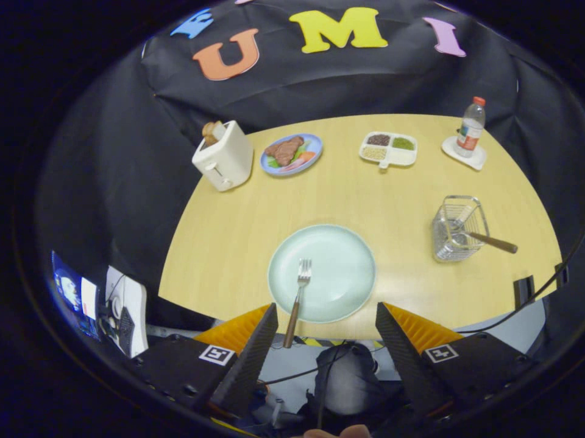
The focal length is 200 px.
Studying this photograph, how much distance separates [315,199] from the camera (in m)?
0.453

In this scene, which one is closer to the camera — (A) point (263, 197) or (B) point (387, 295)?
(B) point (387, 295)

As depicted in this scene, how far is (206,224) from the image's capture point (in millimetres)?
524

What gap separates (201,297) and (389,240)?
1.427 ft

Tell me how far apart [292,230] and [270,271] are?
115 millimetres

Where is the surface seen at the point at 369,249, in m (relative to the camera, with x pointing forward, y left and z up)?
(0.315, -0.131, -0.060)

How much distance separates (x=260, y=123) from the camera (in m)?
0.818

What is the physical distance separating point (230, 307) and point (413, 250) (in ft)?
1.263

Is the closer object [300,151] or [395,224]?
[395,224]

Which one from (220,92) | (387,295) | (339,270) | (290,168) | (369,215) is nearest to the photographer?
(387,295)

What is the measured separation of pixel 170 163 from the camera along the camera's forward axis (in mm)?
768

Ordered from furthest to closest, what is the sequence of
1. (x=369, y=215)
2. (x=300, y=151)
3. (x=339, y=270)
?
(x=300, y=151)
(x=369, y=215)
(x=339, y=270)

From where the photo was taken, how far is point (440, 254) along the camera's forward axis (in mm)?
259

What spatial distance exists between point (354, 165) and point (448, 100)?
68.7 cm

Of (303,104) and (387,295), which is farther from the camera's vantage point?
(303,104)

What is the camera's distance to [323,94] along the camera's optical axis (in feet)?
2.143

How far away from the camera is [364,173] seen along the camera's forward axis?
0.452m

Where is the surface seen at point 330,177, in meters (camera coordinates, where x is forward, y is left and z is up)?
(0.481, -0.093, 0.122)

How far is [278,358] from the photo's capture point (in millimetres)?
781

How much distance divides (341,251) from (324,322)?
0.491 feet

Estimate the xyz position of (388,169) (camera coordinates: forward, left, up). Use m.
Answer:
(0.435, -0.234, 0.146)

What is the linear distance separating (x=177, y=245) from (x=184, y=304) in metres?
0.210

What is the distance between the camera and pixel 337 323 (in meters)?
0.275
